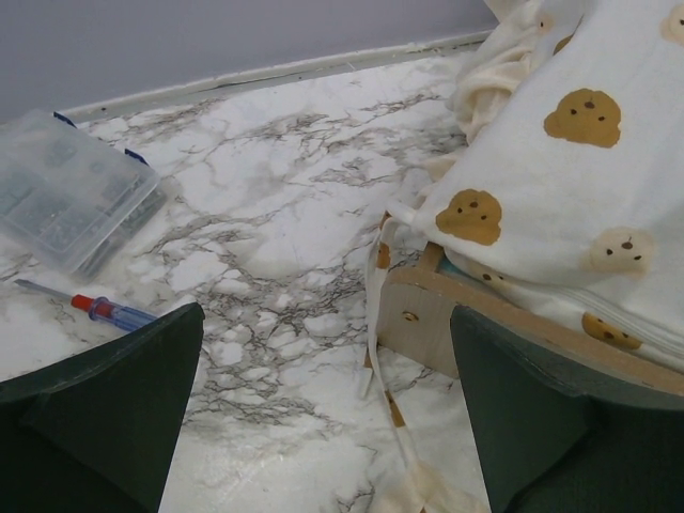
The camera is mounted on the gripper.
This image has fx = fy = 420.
The point at (171,348) is at a depth of 121 millimeters.
Measured in 3D, the distance from the point at (290,472) to the point at (511,290) is 226 millimeters.
Straight-line distance, the point at (392,391) to the point at (370,31): 466 millimeters.
